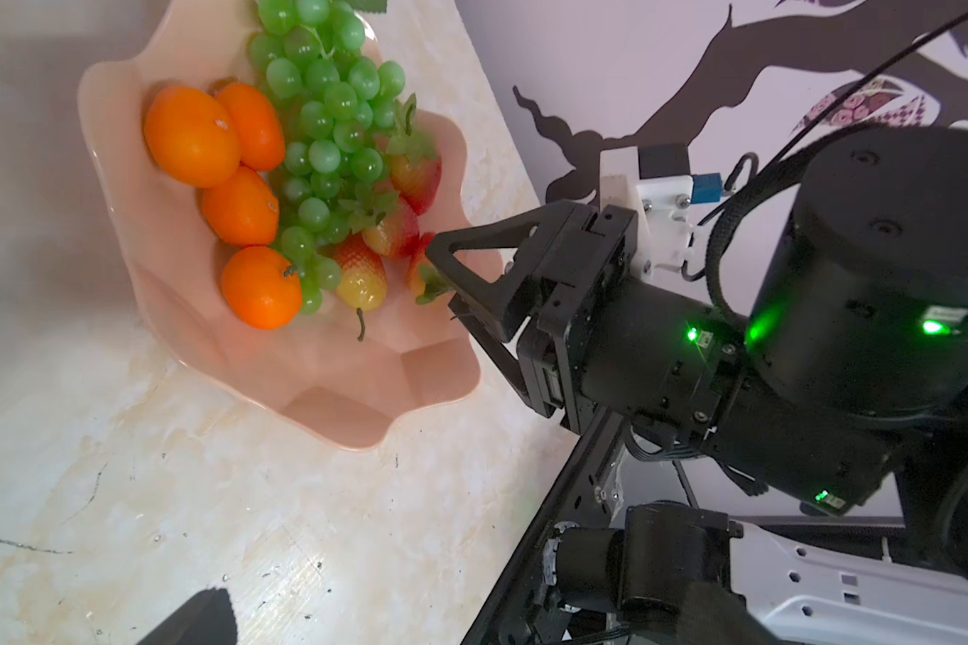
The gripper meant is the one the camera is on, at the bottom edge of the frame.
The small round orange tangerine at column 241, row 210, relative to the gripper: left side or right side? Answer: left
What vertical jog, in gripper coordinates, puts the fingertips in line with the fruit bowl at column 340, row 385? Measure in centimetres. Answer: 5.8 centimetres down
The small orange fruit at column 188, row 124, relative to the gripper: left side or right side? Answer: left
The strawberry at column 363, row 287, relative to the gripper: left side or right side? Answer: left
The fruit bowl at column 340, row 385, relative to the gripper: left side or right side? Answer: left
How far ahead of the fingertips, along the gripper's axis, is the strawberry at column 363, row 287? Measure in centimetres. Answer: 22.5 centimetres
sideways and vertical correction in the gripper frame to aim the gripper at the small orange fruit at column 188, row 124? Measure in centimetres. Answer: 11.9 centimetres left, 7.5 centimetres up
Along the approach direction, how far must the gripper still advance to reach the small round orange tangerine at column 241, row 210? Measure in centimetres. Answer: 19.4 centimetres
